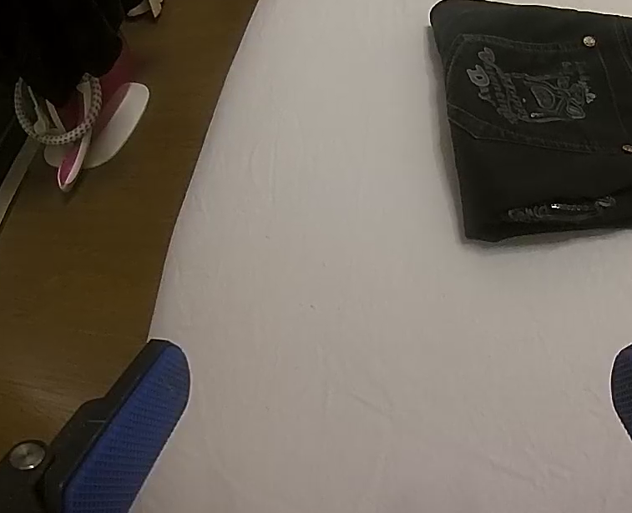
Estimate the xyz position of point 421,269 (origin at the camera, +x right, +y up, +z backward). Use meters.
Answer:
(0.070, -0.009, -0.343)

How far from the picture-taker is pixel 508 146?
354mm

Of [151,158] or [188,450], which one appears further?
[151,158]

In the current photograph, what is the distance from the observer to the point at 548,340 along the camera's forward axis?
0.300 m

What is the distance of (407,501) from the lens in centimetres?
26.2

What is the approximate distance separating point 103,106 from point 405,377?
4.038 feet

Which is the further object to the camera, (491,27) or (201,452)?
(491,27)

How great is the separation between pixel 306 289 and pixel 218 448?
0.121m

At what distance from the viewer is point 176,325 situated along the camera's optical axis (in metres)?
0.346

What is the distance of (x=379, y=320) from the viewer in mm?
326

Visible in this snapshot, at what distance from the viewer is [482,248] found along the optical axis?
34.5 cm

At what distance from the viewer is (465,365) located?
0.988 feet

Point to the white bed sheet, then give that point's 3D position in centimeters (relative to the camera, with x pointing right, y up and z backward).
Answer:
(415, 288), at (6.5, -2.1, -33.6)

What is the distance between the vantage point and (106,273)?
1167 millimetres

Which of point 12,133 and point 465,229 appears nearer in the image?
point 465,229

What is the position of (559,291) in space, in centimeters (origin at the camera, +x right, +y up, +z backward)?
(16.1, -2.6, -31.7)

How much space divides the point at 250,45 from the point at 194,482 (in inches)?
16.89

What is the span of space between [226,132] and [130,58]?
1.293m
